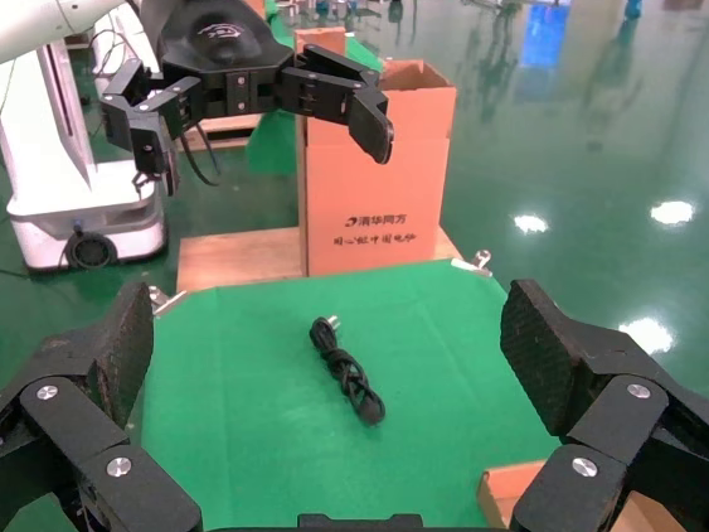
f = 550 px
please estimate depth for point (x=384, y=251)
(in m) In camera coordinates, point (x=384, y=251) has a depth of 1.406 m.
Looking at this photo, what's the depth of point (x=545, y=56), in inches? Measured from the camera, point (x=545, y=56) is 146.1 in away.
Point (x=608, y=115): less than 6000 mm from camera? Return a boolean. True
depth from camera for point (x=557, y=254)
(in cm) In this image, the depth of point (x=557, y=254) is roughly 192.6 cm.
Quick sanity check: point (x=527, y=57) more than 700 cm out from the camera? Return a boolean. False
